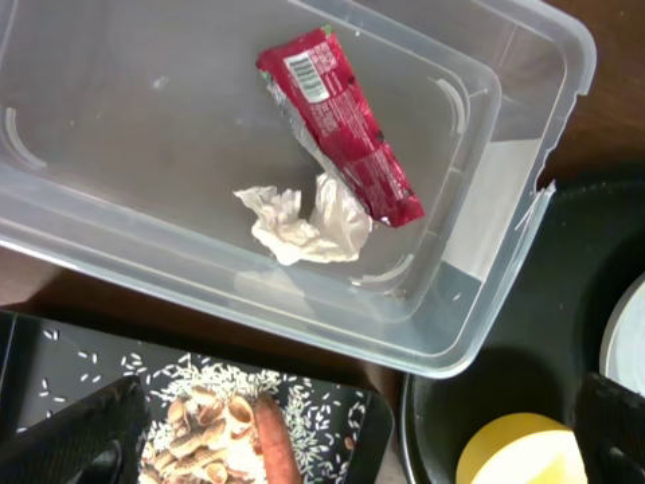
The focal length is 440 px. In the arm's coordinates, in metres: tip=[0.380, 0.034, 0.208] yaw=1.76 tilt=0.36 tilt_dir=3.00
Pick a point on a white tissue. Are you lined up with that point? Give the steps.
White tissue: at (323, 241)
Spot straight below the gripper: (327, 262)
Offset right in the picture: about -0.002 m
Offset up in the picture: about 0.015 m
Picture right, in the arm's axes = (cos(yaw), sin(yaw)) = (cos(1.76), sin(1.76)) = (-0.188, 0.982)
Picture up, in the arm's axes = (-sin(yaw), cos(yaw)) = (-0.982, -0.188)
Move = offset right * picture right + offset up * picture up = -0.002 * (-0.188, 0.982) + 0.015 * (-0.982, -0.188) = (-0.014, -0.005) m
New position = tip + move = (0.380, 0.034) + (-0.014, -0.005) = (0.366, 0.029) m
Length of the move = sqrt((-0.014)^2 + (-0.005)^2) = 0.015 m
Lined up (within 0.02 m)? 0.015 < 0.02, so yes
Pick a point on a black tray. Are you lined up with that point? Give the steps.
Black tray: at (624, 217)
Spot straight below the gripper: (327, 262)
Offset right in the picture: about 0.230 m
Offset up in the picture: about 0.029 m
Picture right, in the arm's axes = (cos(yaw), sin(yaw)) = (cos(1.76), sin(1.76)) = (-0.188, 0.982)
Picture up, in the arm's axes = (-sin(yaw), cos(yaw)) = (-0.982, -0.188)
Move = offset right * picture right + offset up * picture up = 0.230 * (-0.188, 0.982) + 0.029 * (-0.982, -0.188) = (-0.072, 0.220) m
New position = tip + move = (0.380, 0.034) + (-0.072, 0.220) = (0.308, 0.254) m
Length of the move = sqrt((-0.072)^2 + 0.220^2) = 0.231 m
Lined up (within 0.02 m)? 0.231 >= 0.02, so no
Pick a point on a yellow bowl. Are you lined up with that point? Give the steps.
Yellow bowl: at (522, 451)
Spot straight below the gripper: (327, 262)
Offset right in the picture: about 0.136 m
Offset up in the picture: about -0.133 m
Picture right, in the arm's axes = (cos(yaw), sin(yaw)) = (cos(1.76), sin(1.76)) = (-0.188, 0.982)
Picture up, in the arm's axes = (-sin(yaw), cos(yaw)) = (-0.982, -0.188)
Move = offset right * picture right + offset up * picture up = 0.136 * (-0.188, 0.982) + (-0.133) * (-0.982, -0.188) = (0.105, 0.159) m
New position = tip + move = (0.380, 0.034) + (0.105, 0.159) = (0.485, 0.193) m
Length of the move = sqrt(0.105^2 + 0.159^2) = 0.191 m
Lined up (within 0.02 m)? 0.191 >= 0.02, so no
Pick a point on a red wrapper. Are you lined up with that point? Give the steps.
Red wrapper: at (304, 66)
Spot straight below the gripper: (327, 262)
Offset right in the picture: about -0.014 m
Offset up in the picture: about 0.122 m
Picture right, in the arm's axes = (cos(yaw), sin(yaw)) = (cos(1.76), sin(1.76)) = (-0.188, 0.982)
Picture up, in the arm's axes = (-sin(yaw), cos(yaw)) = (-0.982, -0.188)
Move = offset right * picture right + offset up * picture up = -0.014 * (-0.188, 0.982) + 0.122 * (-0.982, -0.188) = (-0.117, -0.037) m
New position = tip + move = (0.380, 0.034) + (-0.117, -0.037) = (0.263, -0.003) m
Length of the move = sqrt((-0.117)^2 + (-0.037)^2) = 0.123 m
Lined up (within 0.02 m)? 0.123 >= 0.02, so no
